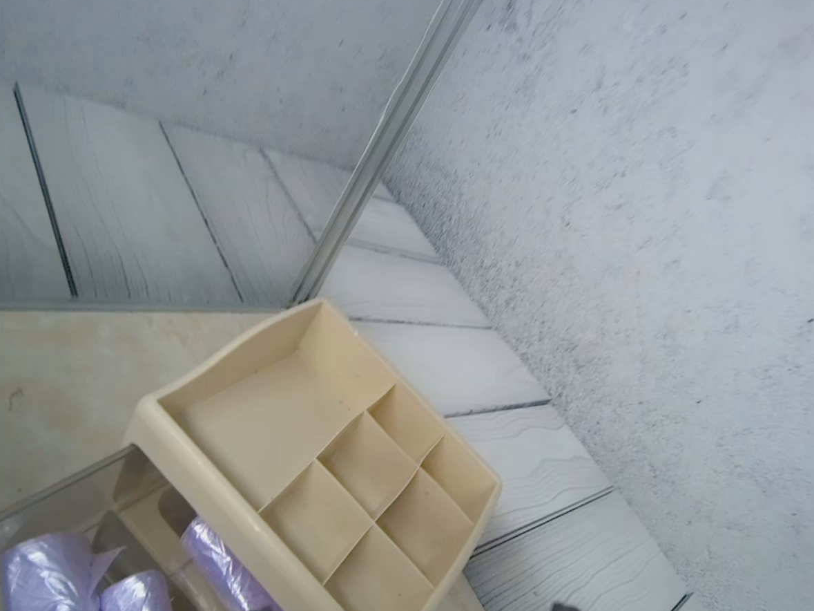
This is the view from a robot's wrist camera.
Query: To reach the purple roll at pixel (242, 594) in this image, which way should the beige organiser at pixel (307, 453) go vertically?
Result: Down.
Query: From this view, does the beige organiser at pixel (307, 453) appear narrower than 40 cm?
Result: Yes.
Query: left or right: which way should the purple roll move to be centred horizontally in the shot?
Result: Right.
